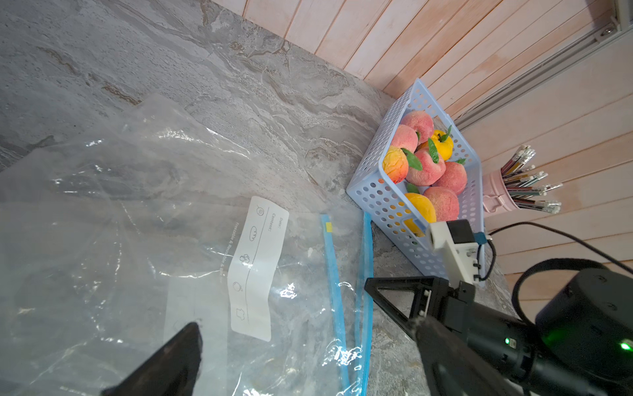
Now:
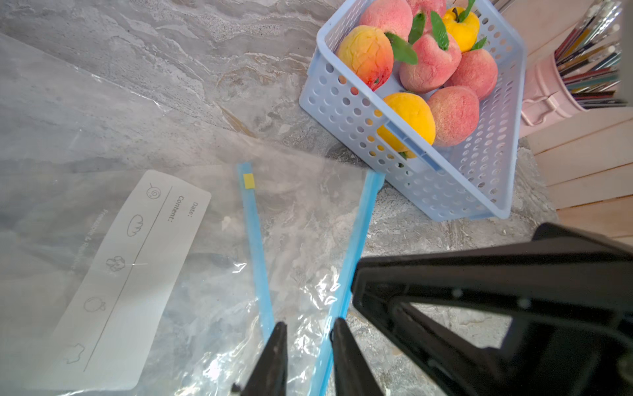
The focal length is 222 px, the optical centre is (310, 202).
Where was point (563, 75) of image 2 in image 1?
[506, 185]
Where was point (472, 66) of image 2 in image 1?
[450, 171]
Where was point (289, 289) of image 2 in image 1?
[346, 306]
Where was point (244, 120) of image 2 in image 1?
[319, 183]
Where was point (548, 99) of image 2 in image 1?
[498, 197]
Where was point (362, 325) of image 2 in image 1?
[390, 340]
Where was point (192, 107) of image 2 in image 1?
[291, 170]
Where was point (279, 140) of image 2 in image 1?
[339, 199]
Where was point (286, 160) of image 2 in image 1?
[343, 213]
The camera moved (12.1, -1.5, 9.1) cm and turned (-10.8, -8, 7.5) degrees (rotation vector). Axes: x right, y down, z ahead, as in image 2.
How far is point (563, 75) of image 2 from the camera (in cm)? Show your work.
In image 1: (506, 185)
Lens distortion: small, but non-square pixels can throw off triangulation
Depth by eye ≈ 29.1 cm
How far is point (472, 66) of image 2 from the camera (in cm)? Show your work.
In image 1: (450, 171)
Lens distortion: small, but non-square pixels can throw off triangulation
Depth by eye ≈ 31.5 cm
